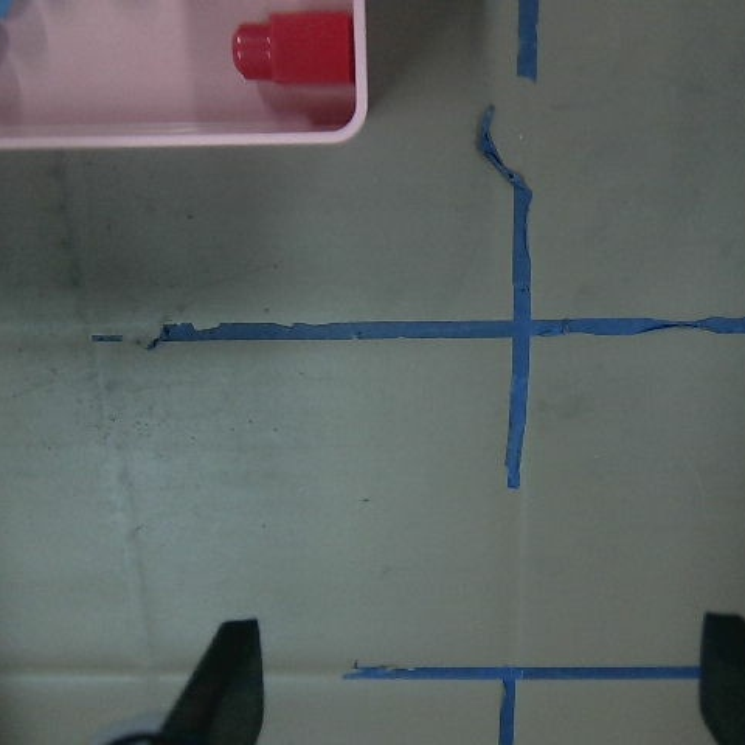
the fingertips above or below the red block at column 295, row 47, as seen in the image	below
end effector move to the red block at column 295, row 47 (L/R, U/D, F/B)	74 mm left, 193 mm up and 211 mm forward
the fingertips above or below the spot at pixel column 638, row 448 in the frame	below
